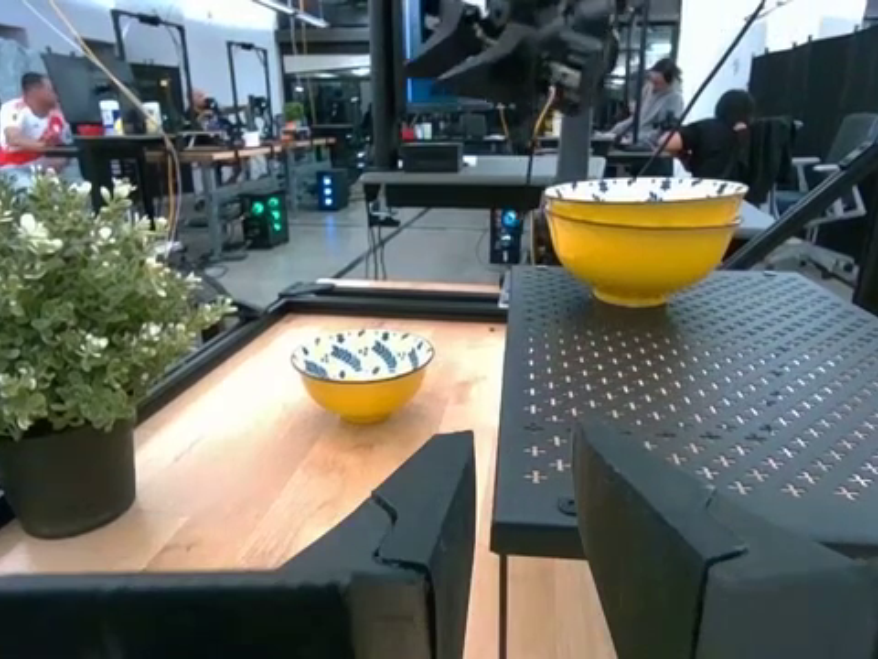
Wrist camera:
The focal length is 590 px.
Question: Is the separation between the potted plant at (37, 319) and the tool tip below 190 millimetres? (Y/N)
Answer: N

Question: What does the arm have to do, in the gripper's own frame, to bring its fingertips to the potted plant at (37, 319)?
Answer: 22.0 centimetres to the left; 3.6 centimetres down; 17.7 centimetres forward

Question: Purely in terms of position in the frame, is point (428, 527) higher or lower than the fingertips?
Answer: lower

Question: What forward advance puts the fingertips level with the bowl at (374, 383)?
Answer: 33.0 centimetres

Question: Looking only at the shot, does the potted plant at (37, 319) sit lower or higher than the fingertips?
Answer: higher

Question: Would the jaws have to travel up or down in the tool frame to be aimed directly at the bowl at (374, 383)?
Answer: down

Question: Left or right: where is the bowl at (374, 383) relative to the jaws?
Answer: left

